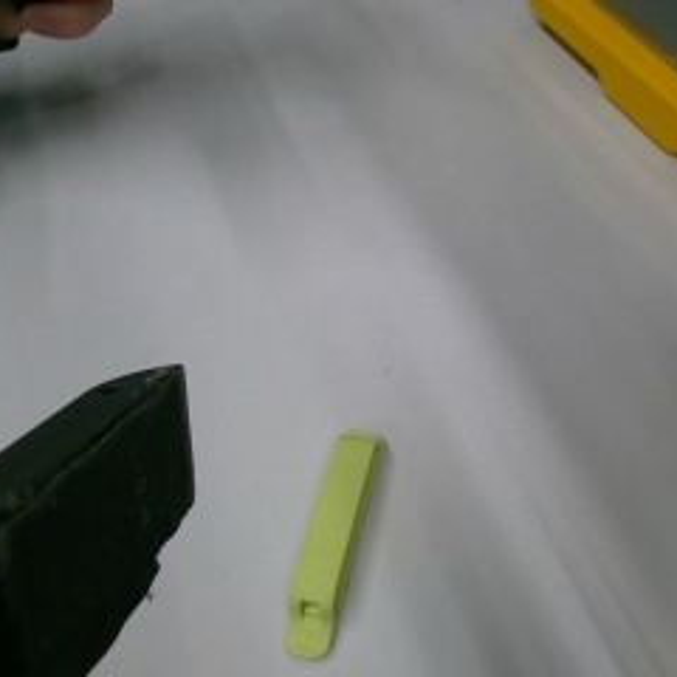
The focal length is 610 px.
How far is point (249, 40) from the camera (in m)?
0.339
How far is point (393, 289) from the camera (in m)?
0.240
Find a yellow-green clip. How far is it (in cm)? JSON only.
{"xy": [334, 540], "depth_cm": 18.2}
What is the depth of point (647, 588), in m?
0.174
